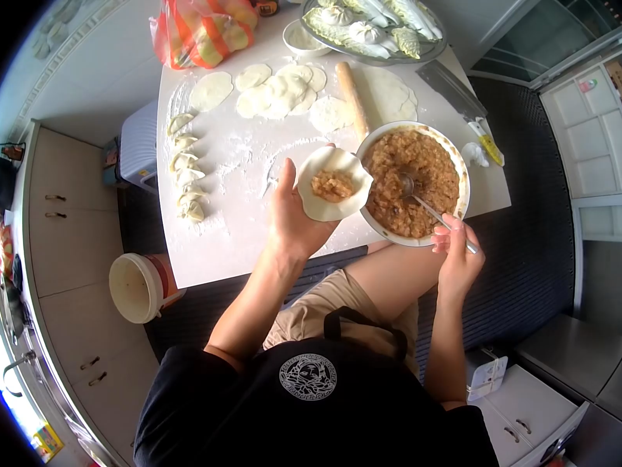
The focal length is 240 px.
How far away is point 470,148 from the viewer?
40.4cm

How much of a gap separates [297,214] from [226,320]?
7.27 inches

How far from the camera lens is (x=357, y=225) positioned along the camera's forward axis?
0.443 meters

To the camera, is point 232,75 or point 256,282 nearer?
point 256,282

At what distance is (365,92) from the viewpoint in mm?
438

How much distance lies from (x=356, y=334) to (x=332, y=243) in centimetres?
17.4

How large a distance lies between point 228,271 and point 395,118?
45.9 centimetres

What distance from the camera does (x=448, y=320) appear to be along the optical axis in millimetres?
287

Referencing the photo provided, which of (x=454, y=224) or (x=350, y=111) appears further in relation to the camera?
(x=350, y=111)

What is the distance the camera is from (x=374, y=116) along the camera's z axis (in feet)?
1.430

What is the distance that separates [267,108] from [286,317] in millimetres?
428

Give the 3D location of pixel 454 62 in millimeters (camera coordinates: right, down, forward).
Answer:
(357, -453, 419)

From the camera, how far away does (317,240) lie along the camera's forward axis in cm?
30.0

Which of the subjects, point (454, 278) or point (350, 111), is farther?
point (350, 111)

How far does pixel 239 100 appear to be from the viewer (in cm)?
44.7

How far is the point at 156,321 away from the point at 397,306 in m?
1.178

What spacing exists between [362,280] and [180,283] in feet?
1.269

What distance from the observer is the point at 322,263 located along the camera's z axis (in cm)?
109.2

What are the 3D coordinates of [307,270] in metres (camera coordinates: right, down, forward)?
(-0.016, 0.169, 1.087)

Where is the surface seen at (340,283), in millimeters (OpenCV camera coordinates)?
(59, 102, 483)

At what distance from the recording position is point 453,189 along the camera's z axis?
37.8 centimetres
